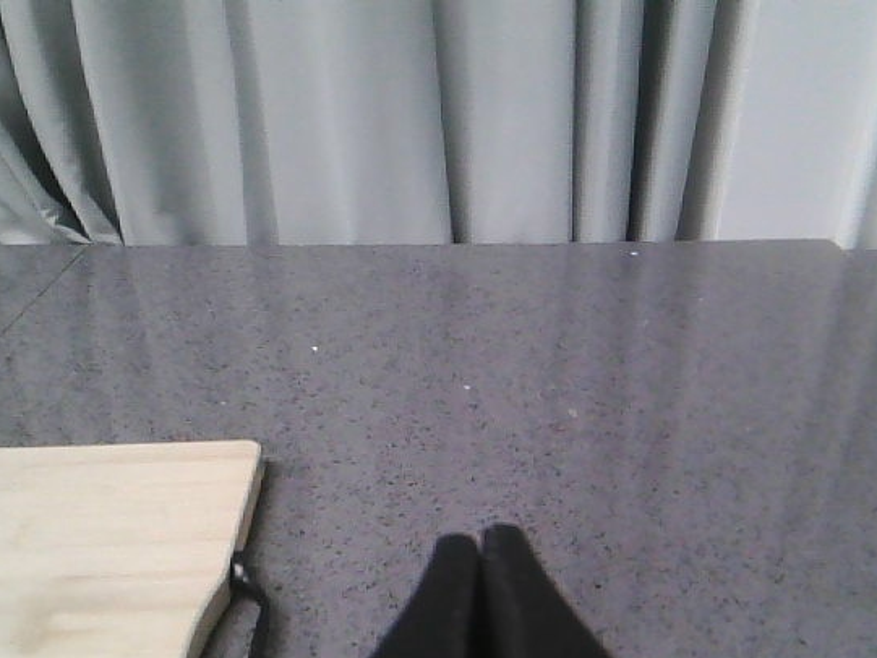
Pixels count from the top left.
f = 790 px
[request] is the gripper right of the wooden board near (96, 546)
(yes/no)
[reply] Yes.
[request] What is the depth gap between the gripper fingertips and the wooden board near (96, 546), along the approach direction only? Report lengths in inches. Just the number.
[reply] 8.4
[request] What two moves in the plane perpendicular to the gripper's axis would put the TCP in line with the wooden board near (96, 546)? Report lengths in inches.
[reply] 6.7 to the left; 5.1 down
